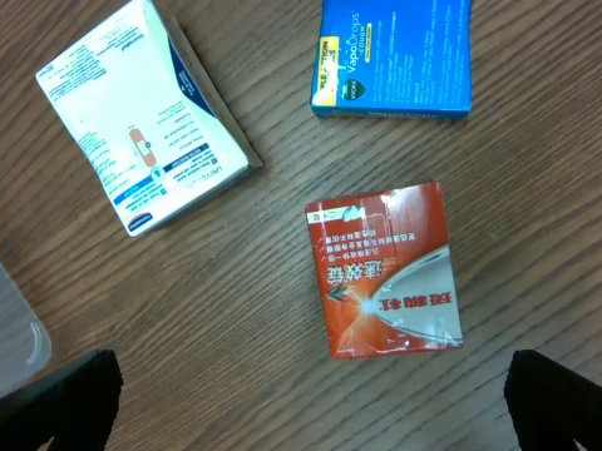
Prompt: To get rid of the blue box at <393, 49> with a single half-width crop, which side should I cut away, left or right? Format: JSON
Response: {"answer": "right"}

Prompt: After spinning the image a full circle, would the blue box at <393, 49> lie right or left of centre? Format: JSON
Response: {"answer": "right"}

